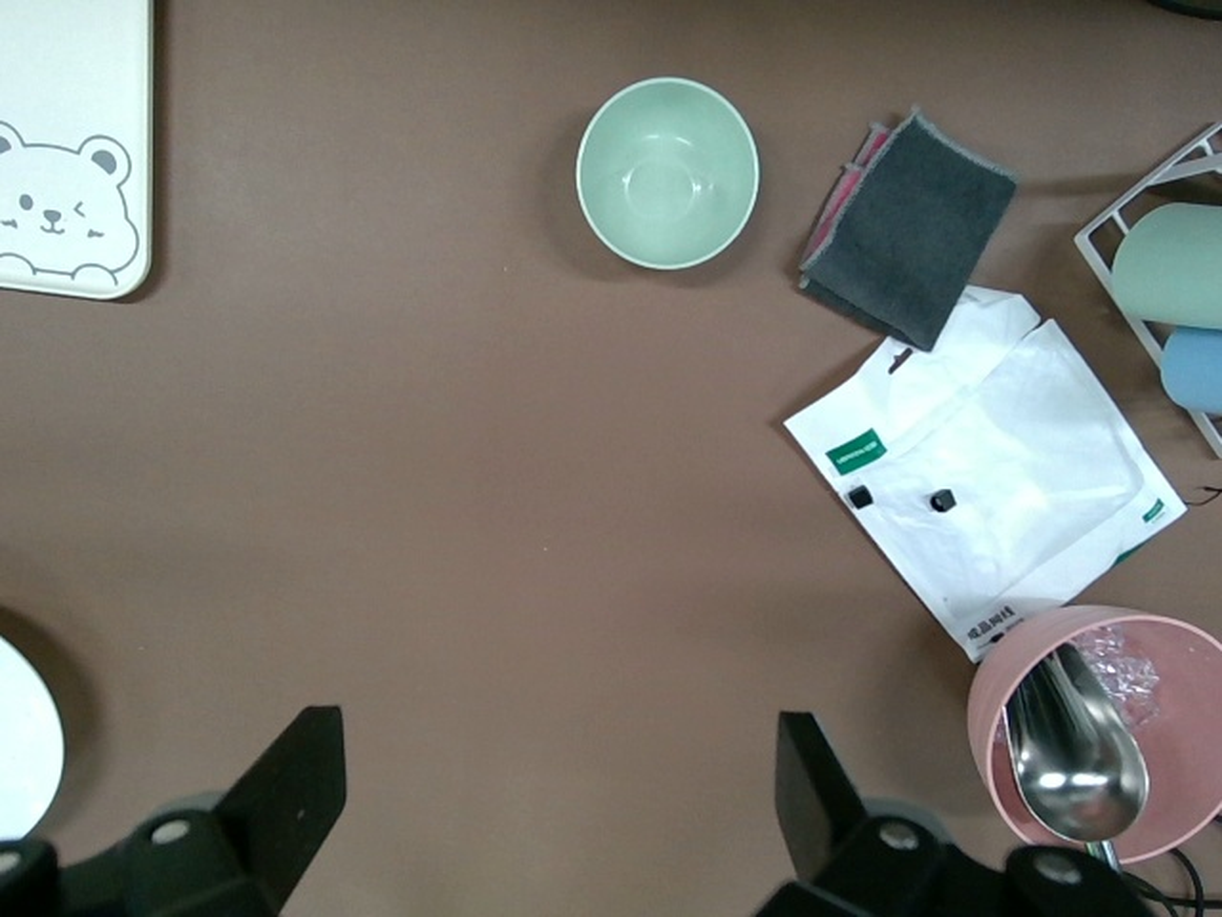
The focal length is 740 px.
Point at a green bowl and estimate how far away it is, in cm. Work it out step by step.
Position in the image: (669, 163)
Edge pixels: (668, 79), (668, 268)
Apparent size = 268 - 79 = 189 px
Actual size ≈ 12.0 cm
Distance from the camera = focal length · actual size / apparent size = 740 · 12.0 / 189 = 47.0 cm
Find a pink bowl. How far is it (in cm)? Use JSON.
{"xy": [1177, 740], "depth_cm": 57.9}
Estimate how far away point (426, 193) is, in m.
0.53
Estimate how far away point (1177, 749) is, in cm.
57.8
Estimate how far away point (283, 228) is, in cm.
52.8
